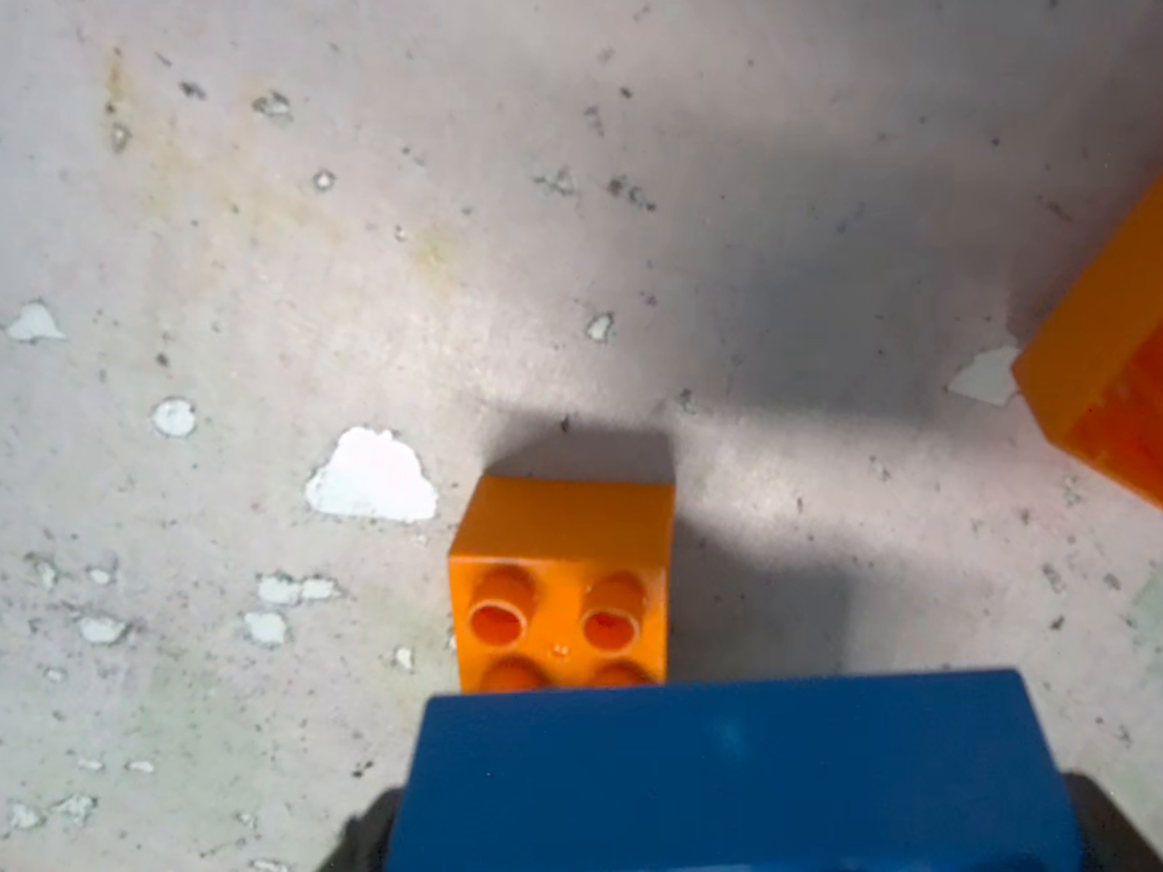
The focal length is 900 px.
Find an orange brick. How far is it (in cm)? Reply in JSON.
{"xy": [563, 553], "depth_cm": 12.9}
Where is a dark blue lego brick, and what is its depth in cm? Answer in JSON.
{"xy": [678, 867], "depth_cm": 7.8}
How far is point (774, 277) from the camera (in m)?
0.13
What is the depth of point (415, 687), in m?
0.17
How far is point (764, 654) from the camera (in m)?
0.16
